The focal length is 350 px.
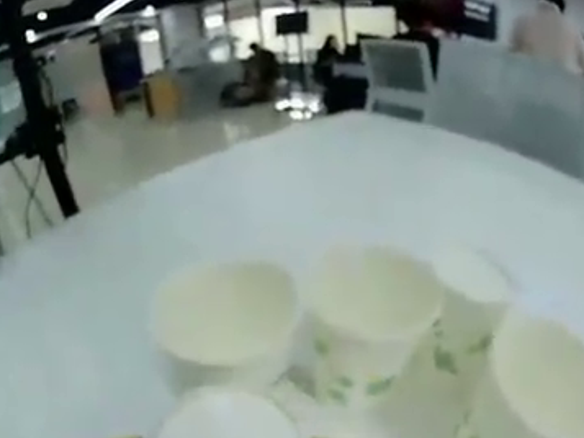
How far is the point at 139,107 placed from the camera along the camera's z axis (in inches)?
209.44

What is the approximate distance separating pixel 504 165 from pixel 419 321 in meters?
0.65

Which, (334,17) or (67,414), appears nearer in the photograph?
(67,414)

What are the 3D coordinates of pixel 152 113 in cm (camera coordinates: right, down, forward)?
(-207.2, -174.2, 500.5)

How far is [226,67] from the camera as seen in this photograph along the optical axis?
4964 mm

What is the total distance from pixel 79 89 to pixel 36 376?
232.64 inches

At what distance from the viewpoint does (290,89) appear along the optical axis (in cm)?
519.8

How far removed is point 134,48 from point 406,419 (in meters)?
6.21

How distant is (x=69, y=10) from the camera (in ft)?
13.62

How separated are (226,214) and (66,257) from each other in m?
0.21

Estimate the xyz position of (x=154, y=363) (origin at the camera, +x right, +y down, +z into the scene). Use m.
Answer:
(-0.097, 0.103, 0.220)

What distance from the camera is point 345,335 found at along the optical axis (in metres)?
0.15

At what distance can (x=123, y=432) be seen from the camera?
0.17 m

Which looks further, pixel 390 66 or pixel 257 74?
pixel 257 74

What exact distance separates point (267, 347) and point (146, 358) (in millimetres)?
138

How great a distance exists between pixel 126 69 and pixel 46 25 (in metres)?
1.69

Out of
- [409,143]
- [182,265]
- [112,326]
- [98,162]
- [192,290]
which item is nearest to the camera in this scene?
[192,290]

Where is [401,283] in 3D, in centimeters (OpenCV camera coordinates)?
(5.8, 3.1, 17.4)

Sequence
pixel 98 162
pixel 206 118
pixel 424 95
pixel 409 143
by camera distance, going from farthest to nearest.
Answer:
pixel 206 118, pixel 98 162, pixel 424 95, pixel 409 143

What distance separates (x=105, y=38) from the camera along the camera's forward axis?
4656mm

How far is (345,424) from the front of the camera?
18.1cm

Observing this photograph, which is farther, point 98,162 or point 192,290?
point 98,162

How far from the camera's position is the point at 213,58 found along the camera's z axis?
16.785 feet
